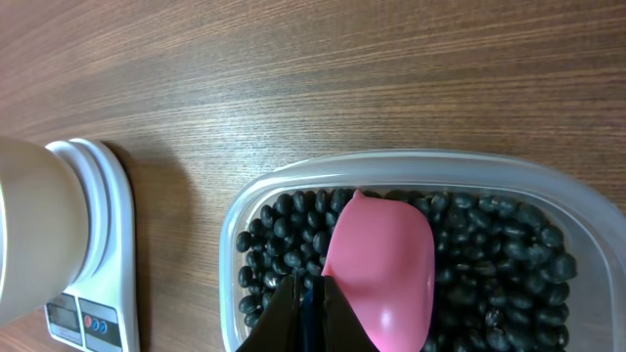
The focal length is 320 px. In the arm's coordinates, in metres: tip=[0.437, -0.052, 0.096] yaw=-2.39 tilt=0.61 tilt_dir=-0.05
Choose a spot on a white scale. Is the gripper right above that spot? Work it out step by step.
White scale: pixel (92, 312)
Going straight down, the gripper lands at: (389, 233)
Gap right in the image: about -0.286 m
Gap up in the image: about -0.101 m
Image right, in the arm's axes = (cos(yaw), sin(yaw)) = (cos(-2.39), sin(-2.39)) = (-0.731, -0.683)
Image up, in the arm's axes = (-sin(yaw), cos(yaw)) = (0.683, -0.731)
Move = gap right * image right + gap up * image up = -0.286 * (-0.731, -0.683) + (-0.101) * (0.683, -0.731) = (0.140, 0.269) m
New position = tip + move = (0.437, -0.052) + (0.140, 0.269) = (0.577, 0.217) m
Length of the move = sqrt(0.140^2 + 0.269^2) = 0.303 m
Lined up (within 0.02 m)? 0.303 >= 0.02, so no
